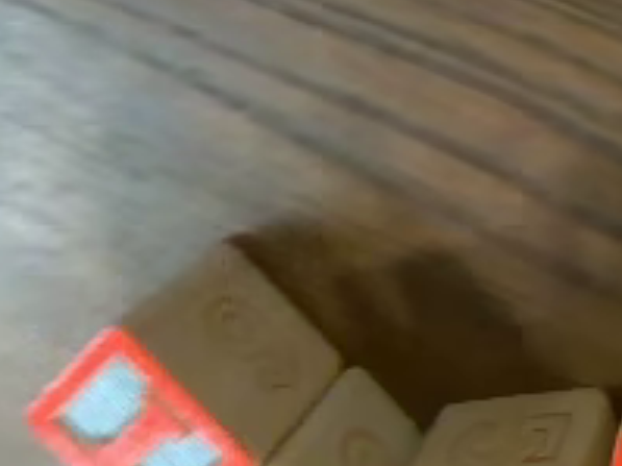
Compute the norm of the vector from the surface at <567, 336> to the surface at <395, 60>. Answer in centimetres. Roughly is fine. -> 5 centimeters
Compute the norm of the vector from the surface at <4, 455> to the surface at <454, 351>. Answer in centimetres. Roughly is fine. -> 11 centimeters
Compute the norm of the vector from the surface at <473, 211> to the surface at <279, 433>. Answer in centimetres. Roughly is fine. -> 5 centimeters
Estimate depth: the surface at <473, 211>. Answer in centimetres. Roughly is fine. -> 15 centimeters
